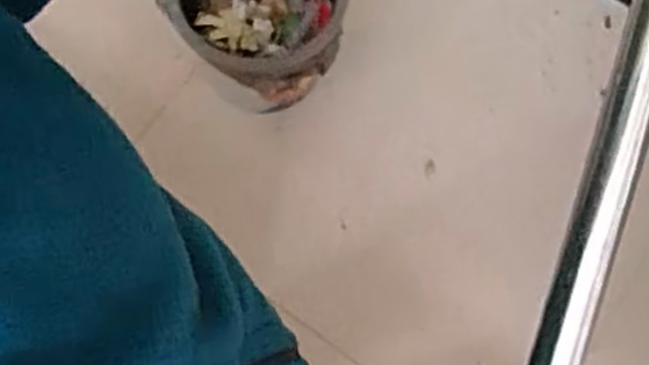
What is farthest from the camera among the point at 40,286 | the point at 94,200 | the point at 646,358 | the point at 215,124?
the point at 215,124

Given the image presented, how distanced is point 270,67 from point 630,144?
0.90 m

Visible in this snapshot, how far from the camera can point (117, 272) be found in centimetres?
23.3

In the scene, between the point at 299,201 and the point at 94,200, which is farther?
the point at 299,201

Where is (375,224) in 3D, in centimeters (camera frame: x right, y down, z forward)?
(8.4, 7.0, 140.0)

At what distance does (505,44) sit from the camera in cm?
146.8

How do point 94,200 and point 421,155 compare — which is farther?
point 421,155

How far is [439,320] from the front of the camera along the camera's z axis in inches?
52.37

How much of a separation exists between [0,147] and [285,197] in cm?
121.4

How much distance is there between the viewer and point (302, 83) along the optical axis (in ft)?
4.38

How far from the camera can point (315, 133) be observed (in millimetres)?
1432

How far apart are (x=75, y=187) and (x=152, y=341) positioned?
4.8cm

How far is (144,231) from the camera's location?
0.845ft

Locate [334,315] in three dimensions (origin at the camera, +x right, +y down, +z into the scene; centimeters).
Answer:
(1.6, 21.7, 137.2)

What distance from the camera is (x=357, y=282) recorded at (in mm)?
1381

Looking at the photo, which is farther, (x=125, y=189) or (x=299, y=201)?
(x=299, y=201)

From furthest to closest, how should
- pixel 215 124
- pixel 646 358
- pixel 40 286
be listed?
pixel 215 124 > pixel 646 358 > pixel 40 286

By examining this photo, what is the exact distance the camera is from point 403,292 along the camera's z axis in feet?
4.46

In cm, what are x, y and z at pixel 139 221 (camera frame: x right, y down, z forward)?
(-5.8, 1.2, 25.9)

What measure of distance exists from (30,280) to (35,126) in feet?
0.15

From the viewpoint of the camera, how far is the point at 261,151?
4.710 ft

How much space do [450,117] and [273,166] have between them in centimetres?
30.8
